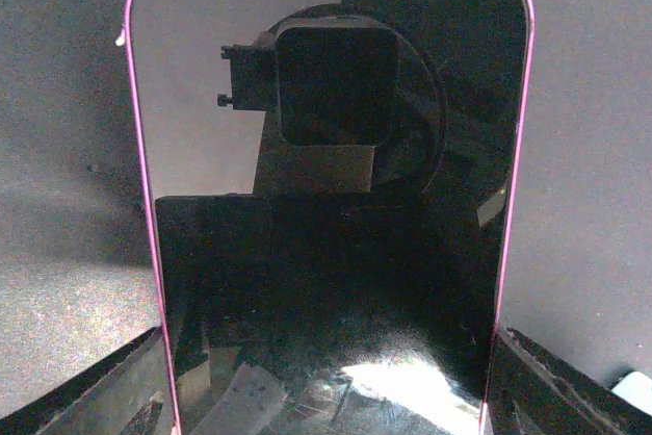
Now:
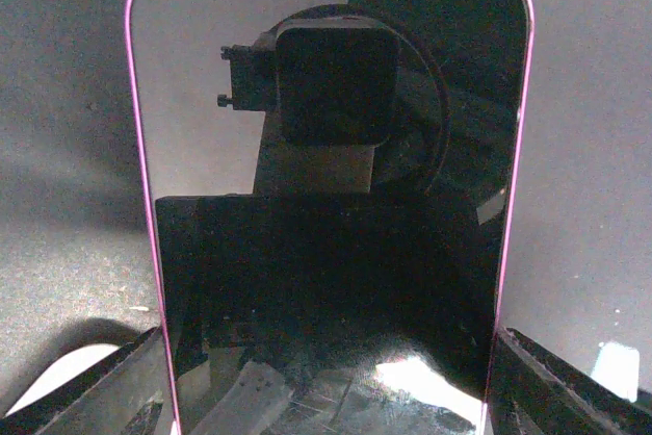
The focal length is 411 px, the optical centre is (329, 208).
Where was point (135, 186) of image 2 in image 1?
[138, 214]
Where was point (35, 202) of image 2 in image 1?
[33, 234]
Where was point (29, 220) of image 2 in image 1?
[26, 252]
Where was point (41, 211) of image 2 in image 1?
[39, 243]
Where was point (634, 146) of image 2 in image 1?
out of view
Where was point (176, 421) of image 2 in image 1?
moved
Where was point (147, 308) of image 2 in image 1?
hidden
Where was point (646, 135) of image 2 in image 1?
out of view
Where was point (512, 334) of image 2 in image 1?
on the gripper
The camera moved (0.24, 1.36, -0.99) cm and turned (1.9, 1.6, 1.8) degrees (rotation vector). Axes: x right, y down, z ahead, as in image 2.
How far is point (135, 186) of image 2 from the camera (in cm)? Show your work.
Match in image 1: (138, 214)
Lens distortion: small
Corrected for the turn = (138, 214) rotated by (-1.9, -1.6, -1.8) degrees = (124, 234)
Parallax in y = 234 − 186 = 48 px
Pixels from centre = 234 − 208 = 26 px
Depth = (focal length × move down − pixels from centre × move ahead) / parallax = (411 × 1.36 − 26 × (-0.99)) / 48 = (558.96 − (-25.74)) / 48 = 584.7 / 48 = 12.2 cm
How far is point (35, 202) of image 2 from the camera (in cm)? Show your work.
Match in image 1: (33, 234)
Lens distortion: small
Corrected for the turn = (33, 234) rotated by (-1.9, -1.6, -1.8) degrees = (15, 258)
Parallax in y = 258 − 202 = 56 px
Pixels from centre = 258 − 208 = 50 px
Depth = (focal length × move down − pixels from centre × move ahead) / parallax = (411 × 1.36 − 50 × (-0.99)) / 56 = (558.96 − (-49.5)) / 56 = 608.46 / 56 = 10.9 cm
